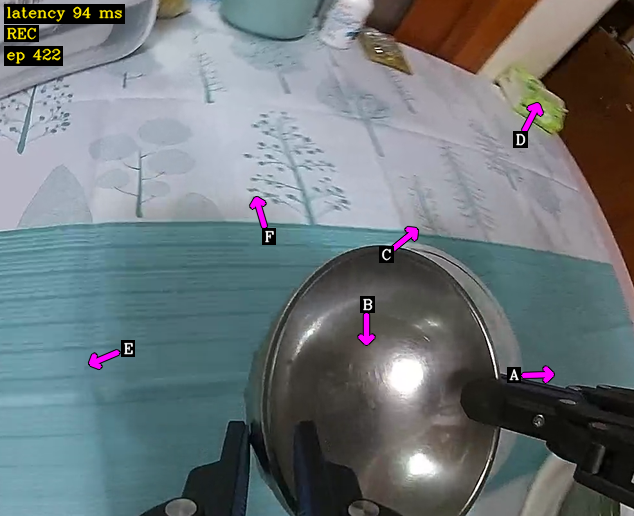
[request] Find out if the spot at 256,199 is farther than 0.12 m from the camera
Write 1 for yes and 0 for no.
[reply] 1
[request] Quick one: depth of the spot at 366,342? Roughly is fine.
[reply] 0.15 m.
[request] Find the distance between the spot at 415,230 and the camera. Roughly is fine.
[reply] 0.35 m.
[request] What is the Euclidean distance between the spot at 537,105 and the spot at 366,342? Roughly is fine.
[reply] 0.73 m.
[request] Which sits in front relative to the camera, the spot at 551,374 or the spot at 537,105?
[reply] The spot at 551,374.
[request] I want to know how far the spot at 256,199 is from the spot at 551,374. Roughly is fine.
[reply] 0.33 m.
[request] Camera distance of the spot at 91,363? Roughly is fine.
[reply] 0.19 m.
